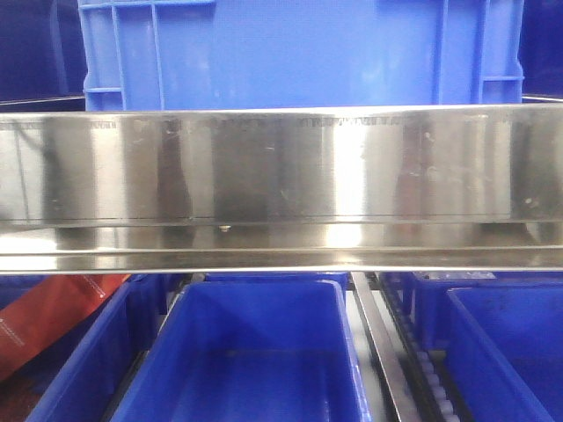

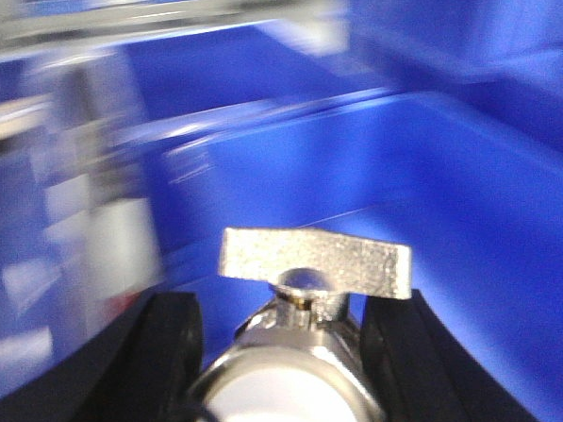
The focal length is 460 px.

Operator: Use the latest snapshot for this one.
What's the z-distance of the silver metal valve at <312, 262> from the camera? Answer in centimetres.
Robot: Maybe 10.7 centimetres.
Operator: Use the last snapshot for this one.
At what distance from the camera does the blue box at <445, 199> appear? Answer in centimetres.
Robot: I'd say 59.8 centimetres.
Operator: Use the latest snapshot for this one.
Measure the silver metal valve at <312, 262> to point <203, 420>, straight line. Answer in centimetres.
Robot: They're about 3.9 centimetres apart.
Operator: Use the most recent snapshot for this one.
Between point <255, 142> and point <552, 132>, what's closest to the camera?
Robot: Closer: point <255, 142>
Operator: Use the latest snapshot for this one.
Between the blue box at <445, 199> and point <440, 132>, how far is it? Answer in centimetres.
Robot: Around 8.7 centimetres.
